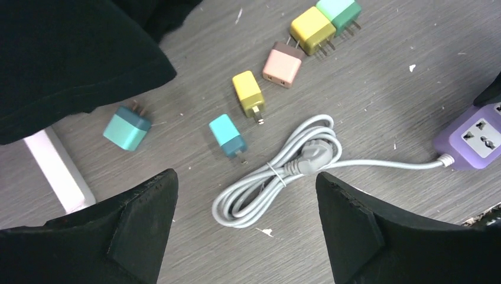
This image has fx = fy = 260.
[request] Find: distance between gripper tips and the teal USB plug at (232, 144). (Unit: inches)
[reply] 5.7 inches
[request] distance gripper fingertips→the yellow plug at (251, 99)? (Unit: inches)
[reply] 6.4 inches
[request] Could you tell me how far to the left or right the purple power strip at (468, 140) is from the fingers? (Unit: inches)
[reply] 9.6 inches to the right
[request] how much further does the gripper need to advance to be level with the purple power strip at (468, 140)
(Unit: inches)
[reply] 4.0 inches
